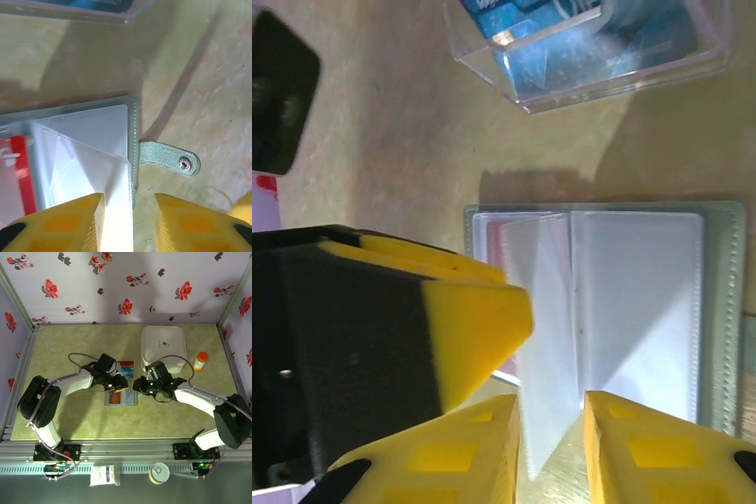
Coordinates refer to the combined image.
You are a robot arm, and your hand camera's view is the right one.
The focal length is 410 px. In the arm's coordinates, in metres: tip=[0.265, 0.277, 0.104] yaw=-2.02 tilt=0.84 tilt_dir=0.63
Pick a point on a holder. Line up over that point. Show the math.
Holder: at (719, 305)
Going straight down, the gripper lands at: (706, 336)
Error right in the image ≈ 0.004 m
Error up in the image ≈ 0.012 m
Image right, in the arm's axes = (cos(yaw), sin(yaw)) = (cos(-2.02), sin(-2.02)) = (-0.434, -0.901)
Image up, in the arm's axes = (-sin(yaw), cos(yaw)) = (0.901, -0.434)
Move = error right × image right + error up × image up = 0.004 × (-0.434, -0.901) + 0.012 × (0.901, -0.434) = (0.009, -0.009) m
New position = tip + move = (0.265, 0.277) + (0.009, -0.009) = (0.274, 0.268) m
Length of the move = √(0.009² + (-0.009)²) = 0.013 m
Lined up before the move (within 0.02 m)? 0.013 < 0.02, so yes
